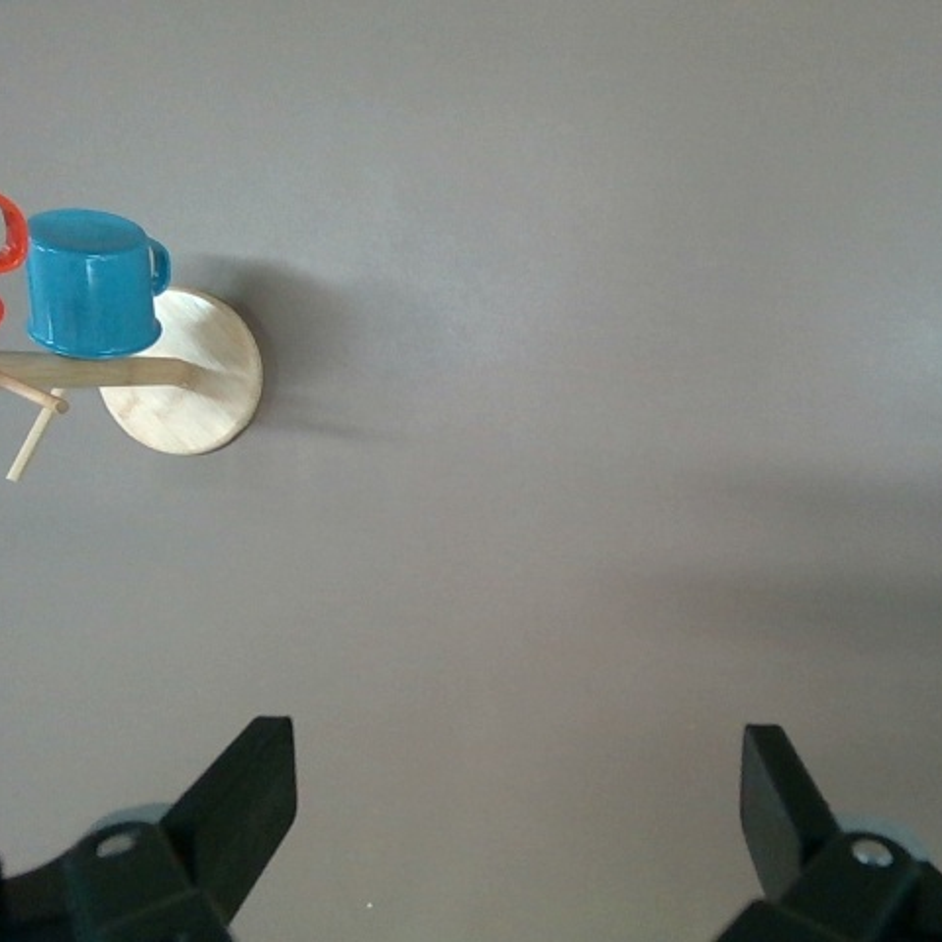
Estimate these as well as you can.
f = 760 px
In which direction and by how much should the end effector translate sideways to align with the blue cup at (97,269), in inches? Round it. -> 11 in to the left
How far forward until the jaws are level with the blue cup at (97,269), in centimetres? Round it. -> about 30 cm
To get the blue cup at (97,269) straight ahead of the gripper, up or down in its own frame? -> up
